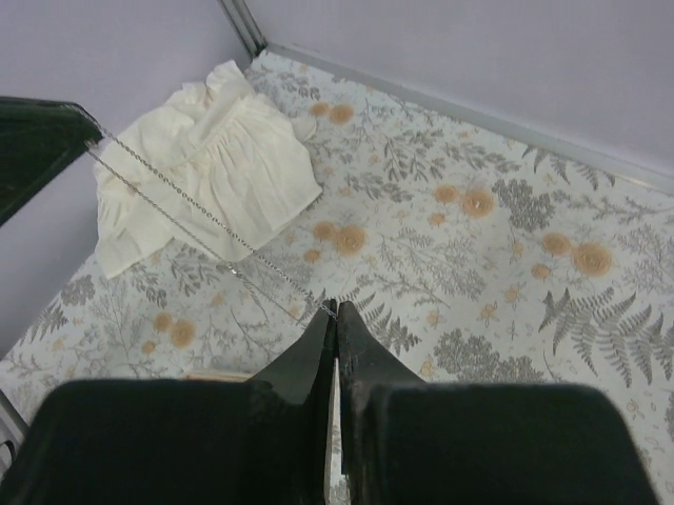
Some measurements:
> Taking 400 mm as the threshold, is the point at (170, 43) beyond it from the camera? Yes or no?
Yes.
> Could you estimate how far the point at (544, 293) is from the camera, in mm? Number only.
466
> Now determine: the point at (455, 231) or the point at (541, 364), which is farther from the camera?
point at (455, 231)
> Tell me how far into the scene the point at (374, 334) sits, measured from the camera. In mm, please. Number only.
499
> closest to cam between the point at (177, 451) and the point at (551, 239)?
point at (177, 451)
